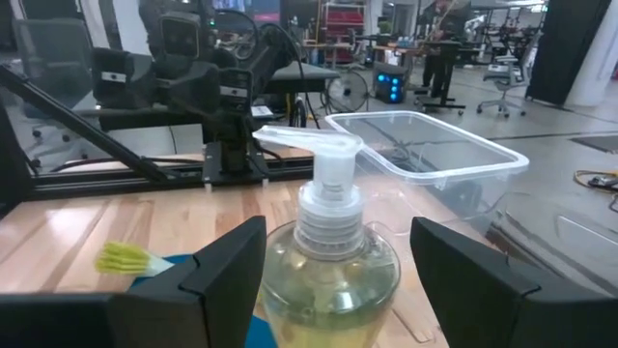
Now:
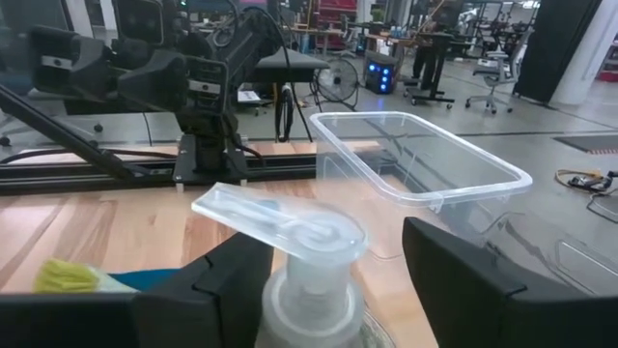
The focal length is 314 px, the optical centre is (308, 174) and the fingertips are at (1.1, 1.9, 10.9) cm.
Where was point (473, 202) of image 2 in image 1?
[474, 181]
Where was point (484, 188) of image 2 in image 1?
[483, 168]
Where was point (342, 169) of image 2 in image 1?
[359, 164]
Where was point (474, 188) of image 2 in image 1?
[474, 168]
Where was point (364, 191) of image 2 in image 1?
[378, 189]
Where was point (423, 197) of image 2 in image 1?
[428, 175]
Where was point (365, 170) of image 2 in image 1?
[376, 158]
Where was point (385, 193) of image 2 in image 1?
[395, 174]
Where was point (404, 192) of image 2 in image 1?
[411, 173]
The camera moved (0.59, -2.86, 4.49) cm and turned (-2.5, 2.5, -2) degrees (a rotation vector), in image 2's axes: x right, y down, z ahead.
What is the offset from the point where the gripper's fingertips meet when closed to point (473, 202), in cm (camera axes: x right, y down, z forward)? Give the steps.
In image 1: (474, 181)
Lens distortion: small
Corrected for the turn = (474, 181) rotated by (2.5, -2.5, 2) degrees = (457, 173)
Parallax in y = 173 - 202 = -29 px
Pixels from centre = 173 - 174 = -1 px
Depth = (focal length · move down - pixels from centre · move ahead) / parallax = (314 · (-2.86) - (-1) · 4.49) / (-29) = (-898.04 - (-4.49)) / (-29) = -893.55 / (-29) = 30.8 cm
Right of the camera = (x - centre x) · depth / focal length = (473 - 308) · 30.8 / 314 = 16.2 cm
Down from the camera = (y - centre y) · depth / focal length = (202 - 174) · 30.8 / 314 = 2.7 cm
From the fingertips = (right, down, depth) - fingertips = (16.2, 2.7, 30.8) - (1.1, 1.9, 10.9) = (15.1, 0.8, 19.9) cm
Between the fingers? no
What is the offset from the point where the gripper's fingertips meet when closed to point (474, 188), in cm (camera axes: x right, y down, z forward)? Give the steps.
In image 1: (474, 168)
Lens distortion: small
Corrected for the turn = (474, 168) rotated by (2.5, -2.5, 2) degrees = (457, 160)
Parallax in y = 160 - 188 = -28 px
Pixels from centre = 160 - 174 = -14 px
Depth = (focal length · move down - pixels from centre · move ahead) / parallax = (314 · (-2.86) - (-14) · 4.49) / (-28) = (-898.04 - (-62.86)) / (-28) = -835.18 / (-28) = 29.8 cm
Right of the camera = (x - centre x) · depth / focal length = (474 - 308) · 29.8 / 314 = 15.8 cm
Down from the camera = (y - centre y) · depth / focal length = (188 - 174) · 29.8 / 314 = 1.3 cm
From the fingertips = (right, down, depth) - fingertips = (15.8, 1.3, 29.8) - (1.1, 1.9, 10.9) = (14.7, -0.6, 18.9) cm
Between the fingers? no
